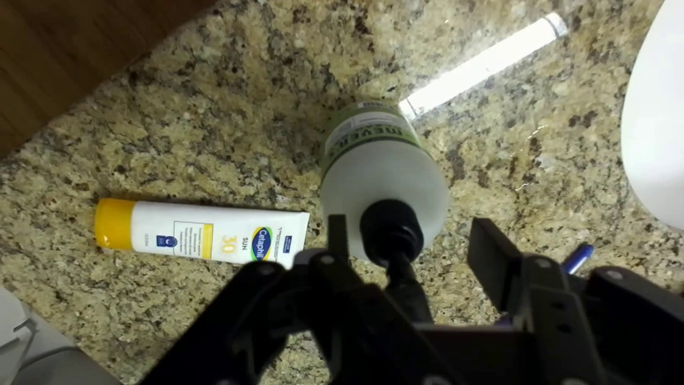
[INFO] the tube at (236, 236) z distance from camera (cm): 32.4
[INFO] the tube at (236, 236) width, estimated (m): 0.044
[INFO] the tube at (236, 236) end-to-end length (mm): 162
